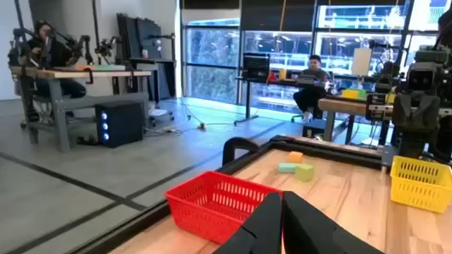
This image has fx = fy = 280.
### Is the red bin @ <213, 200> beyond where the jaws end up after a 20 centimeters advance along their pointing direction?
yes

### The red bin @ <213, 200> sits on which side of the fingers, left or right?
left

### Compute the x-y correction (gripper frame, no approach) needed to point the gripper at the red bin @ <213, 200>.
left 8.5 centimeters, down 18.5 centimeters

